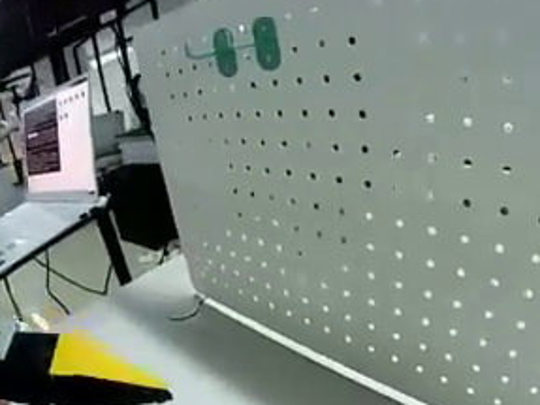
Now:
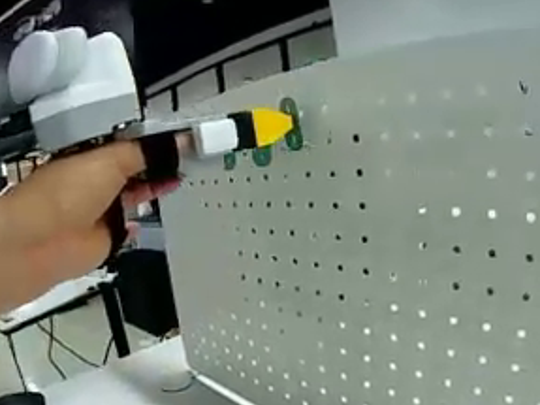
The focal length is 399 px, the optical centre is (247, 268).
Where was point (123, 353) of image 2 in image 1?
[124, 280]
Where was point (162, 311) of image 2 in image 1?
[161, 224]
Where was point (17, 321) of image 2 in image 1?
[10, 262]
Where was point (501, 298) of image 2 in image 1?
[514, 219]
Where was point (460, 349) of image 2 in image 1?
[471, 270]
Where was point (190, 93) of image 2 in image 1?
[171, 2]
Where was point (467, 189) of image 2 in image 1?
[481, 99]
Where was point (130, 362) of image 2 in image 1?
[134, 290]
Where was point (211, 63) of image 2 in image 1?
out of view
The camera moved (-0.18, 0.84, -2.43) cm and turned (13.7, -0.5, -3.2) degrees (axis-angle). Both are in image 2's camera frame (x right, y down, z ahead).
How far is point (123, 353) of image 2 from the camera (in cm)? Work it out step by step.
In image 1: (124, 280)
Lens distortion: too large to triangulate
Depth ≈ 96.1 cm
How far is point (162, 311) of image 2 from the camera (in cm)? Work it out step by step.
In image 1: (161, 224)
Lens distortion: small
With the camera's turn undone = (161, 224) rotated by (-13.7, 0.5, 3.2) degrees = (164, 315)
Parallax in y = 315 - 311 = 4 px, too small to triangulate
Depth ≈ 280.3 cm
